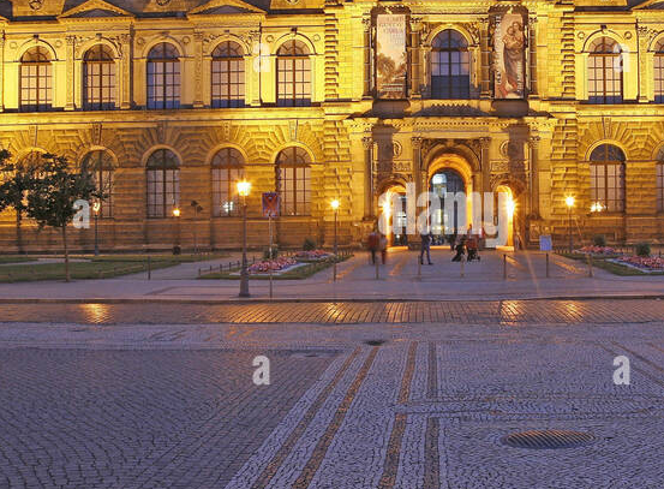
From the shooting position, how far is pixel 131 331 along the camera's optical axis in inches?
804

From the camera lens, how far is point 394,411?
1093cm

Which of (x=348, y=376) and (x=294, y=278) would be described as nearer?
(x=348, y=376)

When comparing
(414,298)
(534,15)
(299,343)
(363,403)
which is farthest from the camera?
(534,15)

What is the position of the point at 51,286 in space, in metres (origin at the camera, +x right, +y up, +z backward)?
(-8.76, -1.34, -33.68)

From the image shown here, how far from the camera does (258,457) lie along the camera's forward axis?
29.3 ft

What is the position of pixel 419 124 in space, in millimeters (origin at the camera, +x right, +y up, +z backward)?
(4874, 6613, -57031)

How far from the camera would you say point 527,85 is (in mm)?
57186

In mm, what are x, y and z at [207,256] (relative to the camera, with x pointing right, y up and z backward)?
(-6410, -645, -54887)

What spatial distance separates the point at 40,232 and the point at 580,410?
5519 centimetres

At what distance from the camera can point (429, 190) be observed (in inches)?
2577

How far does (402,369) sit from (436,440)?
4.85 meters

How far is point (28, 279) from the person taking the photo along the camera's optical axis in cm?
3785

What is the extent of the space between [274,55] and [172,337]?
44.0 meters

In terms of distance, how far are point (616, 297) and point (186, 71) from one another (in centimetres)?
4070

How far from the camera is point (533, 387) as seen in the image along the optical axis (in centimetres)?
1238

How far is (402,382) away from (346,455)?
420cm

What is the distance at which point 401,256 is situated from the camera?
52.2m

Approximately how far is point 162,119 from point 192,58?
13.2ft

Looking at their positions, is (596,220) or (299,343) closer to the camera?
(299,343)

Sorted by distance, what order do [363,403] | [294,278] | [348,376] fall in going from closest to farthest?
[363,403] < [348,376] < [294,278]

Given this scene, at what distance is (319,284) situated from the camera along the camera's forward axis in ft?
111
